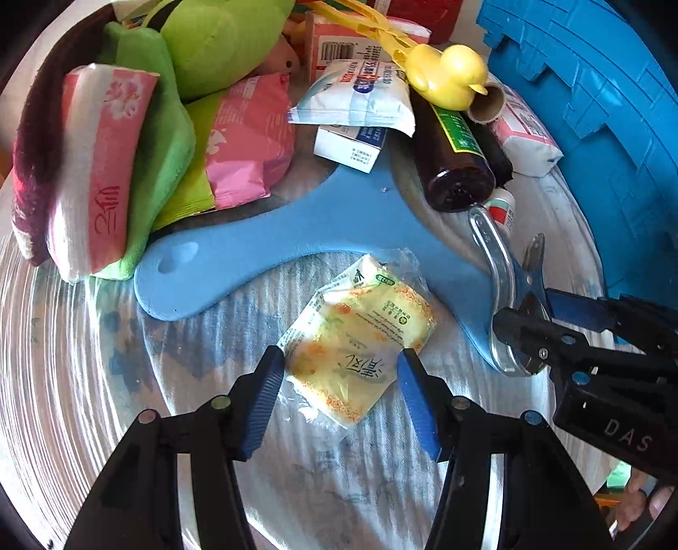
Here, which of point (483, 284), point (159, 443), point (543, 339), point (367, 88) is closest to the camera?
point (159, 443)

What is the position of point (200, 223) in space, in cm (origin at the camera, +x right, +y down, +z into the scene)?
(-8.3, -3.9, 14.0)

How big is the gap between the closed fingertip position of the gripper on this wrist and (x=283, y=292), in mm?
43

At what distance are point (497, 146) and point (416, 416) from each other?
0.207m

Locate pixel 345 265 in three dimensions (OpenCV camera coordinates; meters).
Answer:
(0.004, -0.012, 0.143)

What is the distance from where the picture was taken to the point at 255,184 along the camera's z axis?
0.130 meters

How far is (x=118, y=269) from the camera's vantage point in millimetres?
119

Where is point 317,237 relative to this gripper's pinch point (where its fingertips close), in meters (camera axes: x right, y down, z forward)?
(-0.011, -0.062, 0.012)

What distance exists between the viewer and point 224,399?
0.074 meters

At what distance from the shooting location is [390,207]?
0.154 meters

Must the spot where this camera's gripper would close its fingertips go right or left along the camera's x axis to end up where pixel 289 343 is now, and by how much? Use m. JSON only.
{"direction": "left", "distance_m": 0.022}

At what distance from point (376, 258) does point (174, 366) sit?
0.121m

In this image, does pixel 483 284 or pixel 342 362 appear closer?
pixel 342 362

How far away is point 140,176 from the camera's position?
0.105m

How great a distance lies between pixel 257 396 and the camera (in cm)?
7.9

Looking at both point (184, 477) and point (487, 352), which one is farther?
point (487, 352)

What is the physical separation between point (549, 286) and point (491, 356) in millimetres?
92

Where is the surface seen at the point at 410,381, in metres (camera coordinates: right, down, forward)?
(0.029, 0.038, 0.096)

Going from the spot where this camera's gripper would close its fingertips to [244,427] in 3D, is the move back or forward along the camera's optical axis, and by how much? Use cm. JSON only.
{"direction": "back", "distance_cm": 6.5}

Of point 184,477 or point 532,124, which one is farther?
point 532,124

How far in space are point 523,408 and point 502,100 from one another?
23.0 centimetres

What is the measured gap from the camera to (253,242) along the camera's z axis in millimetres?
138

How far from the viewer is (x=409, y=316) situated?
11.9cm

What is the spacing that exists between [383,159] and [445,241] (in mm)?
72

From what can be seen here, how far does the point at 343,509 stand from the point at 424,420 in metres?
0.082

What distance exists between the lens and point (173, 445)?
5.8 centimetres

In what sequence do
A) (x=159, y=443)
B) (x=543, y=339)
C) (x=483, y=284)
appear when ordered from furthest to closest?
(x=483, y=284)
(x=543, y=339)
(x=159, y=443)
